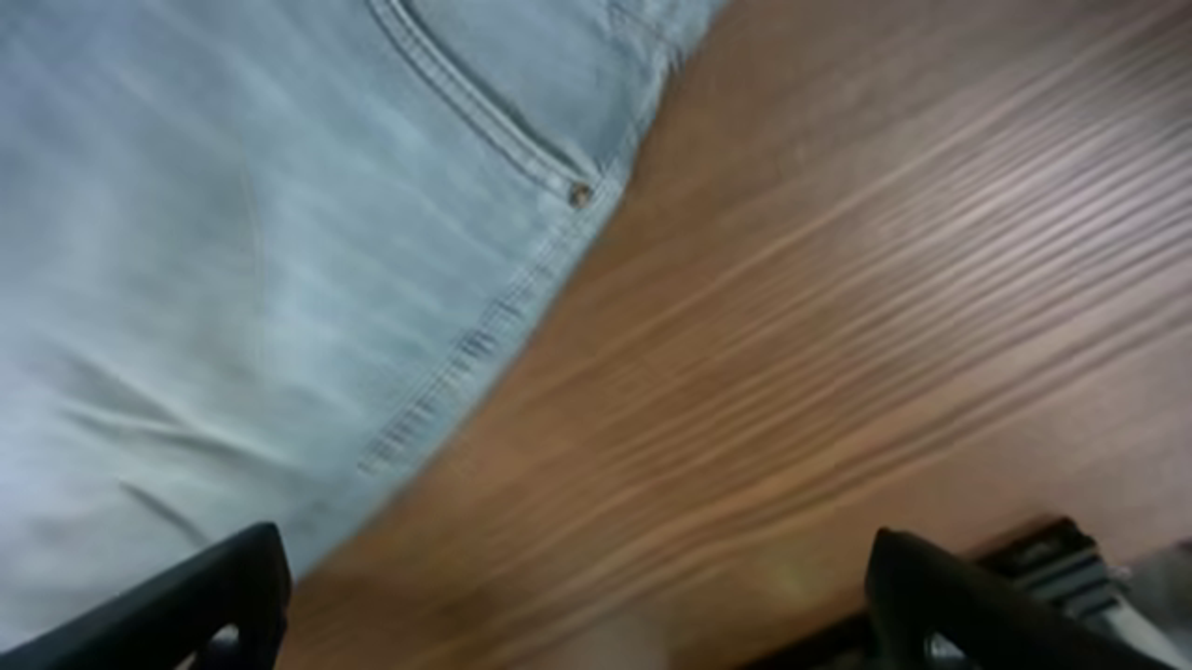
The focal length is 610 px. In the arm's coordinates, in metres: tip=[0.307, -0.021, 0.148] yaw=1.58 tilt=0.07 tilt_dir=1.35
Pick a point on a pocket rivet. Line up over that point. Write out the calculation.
Pocket rivet: pixel (582, 194)
Spot straight below the gripper: (564, 245)
Gap right in the picture ~ 0.007 m
Gap up in the picture ~ 0.021 m
Picture right, in the arm's axes = (cos(yaw), sin(yaw)) = (cos(1.58), sin(1.58)) = (-0.009, 1.000)
Picture up, in the arm's axes = (-sin(yaw), cos(yaw)) = (-1.000, -0.009)
Move = gap right * picture right + gap up * picture up = 0.007 * (-0.009, 1.000) + 0.021 * (-1.000, -0.009) = (-0.021, 0.007) m
Goal = tip + move = (0.307, -0.021) + (-0.021, 0.007) = (0.286, -0.014) m
Length of the move = sqrt((-0.021)**2 + 0.007**2) = 0.022 m
Lined up already (within 0.02 m)? 0.022 >= 0.02, so no
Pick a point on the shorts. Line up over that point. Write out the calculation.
Shorts: pixel (244, 244)
Spot straight below the gripper: (564, 245)
Gap right in the picture ~ -0.125 m
Gap up in the picture ~ 0.002 m
Picture right, in the arm's axes = (cos(yaw), sin(yaw)) = (cos(1.58), sin(1.58)) = (-0.009, 1.000)
Picture up, in the arm's axes = (-sin(yaw), cos(yaw)) = (-1.000, -0.009)
Move = gap right * picture right + gap up * picture up = -0.125 * (-0.009, 1.000) + 0.002 * (-1.000, -0.009) = (-0.001, -0.125) m
Goal = tip + move = (0.307, -0.021) + (-0.001, -0.125) = (0.306, -0.146) m
Length of the move = sqrt((-0.001)**2 + (-0.125)**2) = 0.125 m
Lined up already (within 0.02 m)? 0.125 >= 0.02, so no
